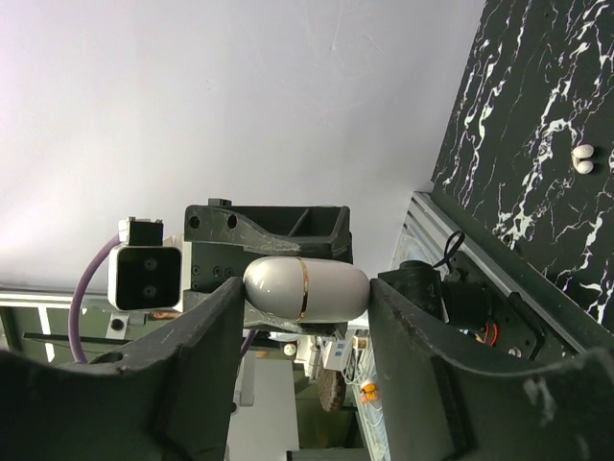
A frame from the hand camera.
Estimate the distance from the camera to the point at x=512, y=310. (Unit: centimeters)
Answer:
44.2
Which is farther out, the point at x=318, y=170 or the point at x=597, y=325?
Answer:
point at x=318, y=170
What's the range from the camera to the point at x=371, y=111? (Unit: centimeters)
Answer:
67.0
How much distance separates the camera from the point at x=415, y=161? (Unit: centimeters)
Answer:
72.4
